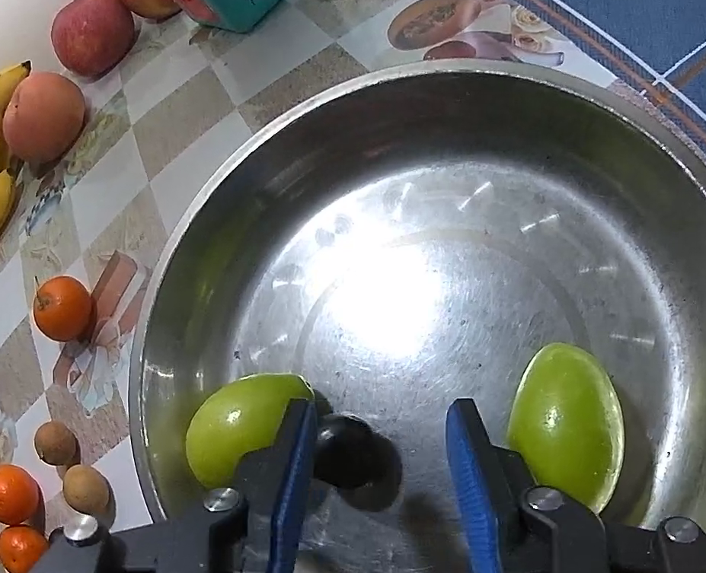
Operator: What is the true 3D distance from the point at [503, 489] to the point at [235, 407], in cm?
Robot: 10.0 cm
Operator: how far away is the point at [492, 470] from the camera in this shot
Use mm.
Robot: 84 mm
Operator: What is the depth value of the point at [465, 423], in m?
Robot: 0.103 m
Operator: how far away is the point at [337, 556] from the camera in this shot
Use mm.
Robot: 155 mm
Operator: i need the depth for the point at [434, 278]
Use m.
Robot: 0.175 m
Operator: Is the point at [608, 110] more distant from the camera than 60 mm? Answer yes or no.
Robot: yes
